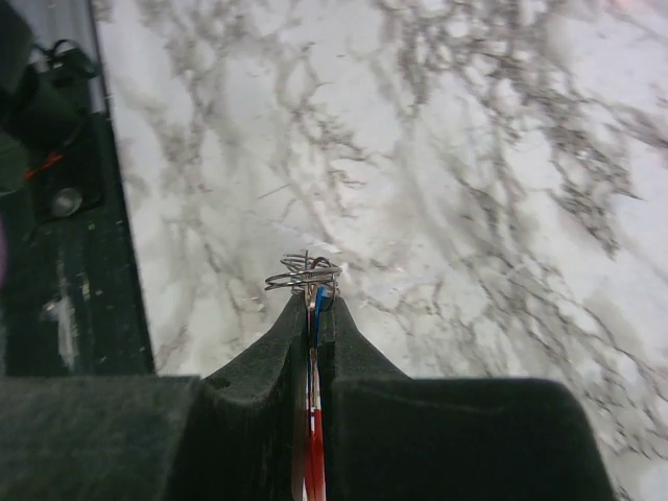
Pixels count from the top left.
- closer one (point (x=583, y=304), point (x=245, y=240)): point (x=583, y=304)
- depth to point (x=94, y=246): 15.0 inches
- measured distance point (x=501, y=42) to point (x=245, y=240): 12.0 inches
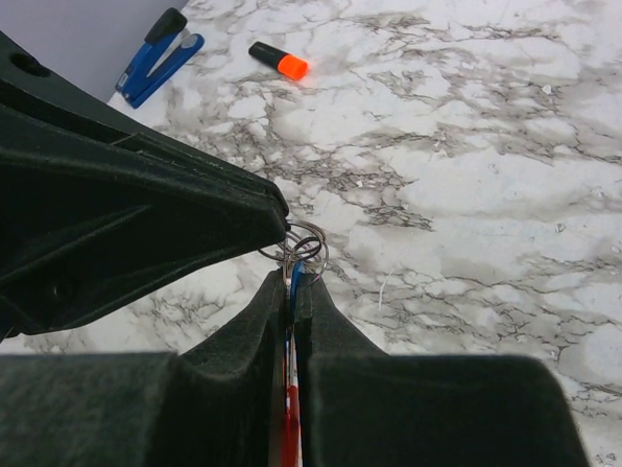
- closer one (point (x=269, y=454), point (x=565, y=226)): point (x=269, y=454)
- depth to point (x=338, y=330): 3.6 inches
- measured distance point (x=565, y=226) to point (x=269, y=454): 13.7 inches
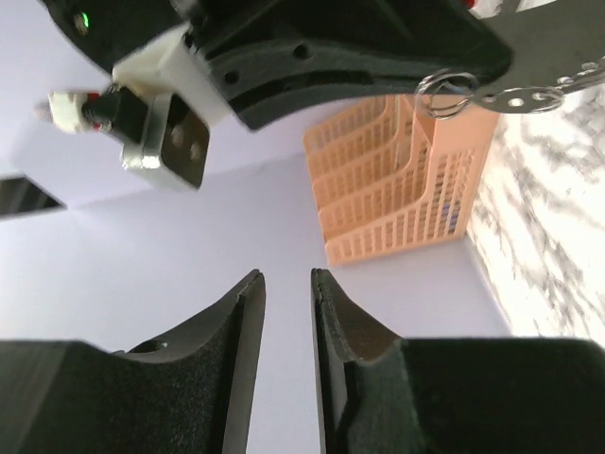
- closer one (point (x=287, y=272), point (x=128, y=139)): point (x=128, y=139)
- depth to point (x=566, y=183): 15.6 inches
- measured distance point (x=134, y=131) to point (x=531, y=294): 21.2 inches
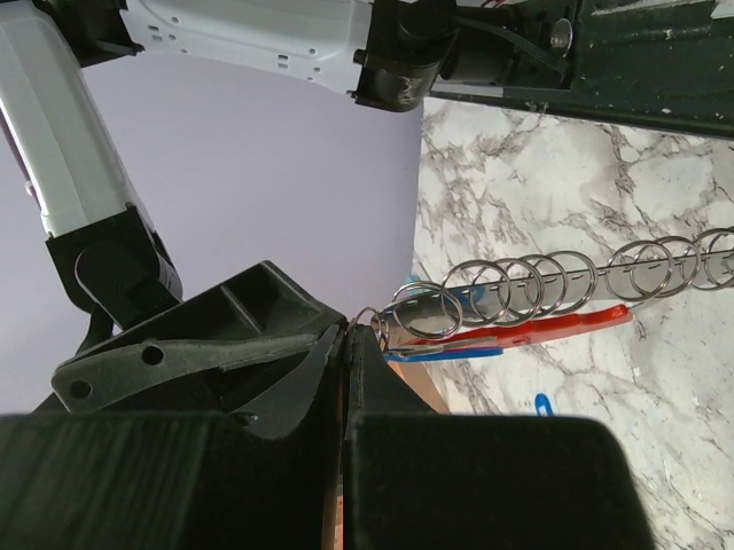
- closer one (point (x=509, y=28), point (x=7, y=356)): point (x=509, y=28)
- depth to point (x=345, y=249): 31.0 inches
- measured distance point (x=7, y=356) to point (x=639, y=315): 31.9 inches
